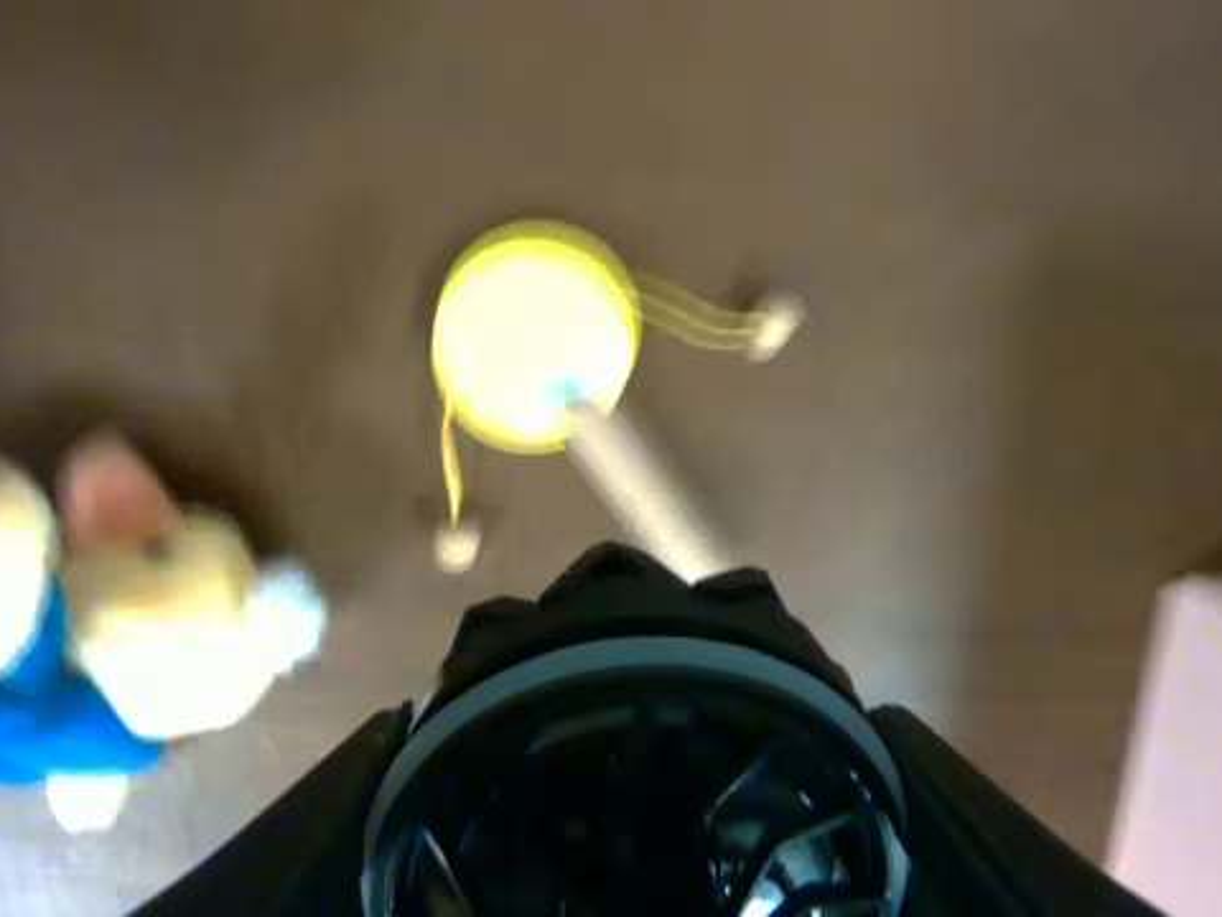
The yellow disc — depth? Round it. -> 8 inches
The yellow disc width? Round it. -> 2 inches
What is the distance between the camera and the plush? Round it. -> 7 inches
